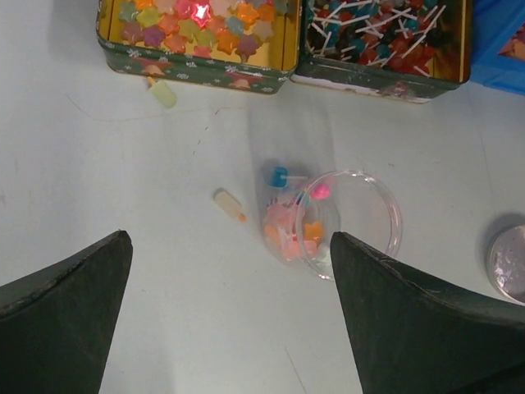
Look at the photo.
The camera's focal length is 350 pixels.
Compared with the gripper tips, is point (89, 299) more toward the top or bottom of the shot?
Bottom.

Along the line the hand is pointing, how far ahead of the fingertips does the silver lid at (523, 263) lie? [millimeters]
About 110 millimeters.

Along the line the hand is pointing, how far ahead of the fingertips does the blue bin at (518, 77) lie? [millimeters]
About 239 millimeters.

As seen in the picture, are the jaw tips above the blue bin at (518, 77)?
No.

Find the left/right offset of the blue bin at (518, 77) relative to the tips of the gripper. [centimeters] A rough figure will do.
Right 30 centimeters.

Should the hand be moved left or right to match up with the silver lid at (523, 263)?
Right.

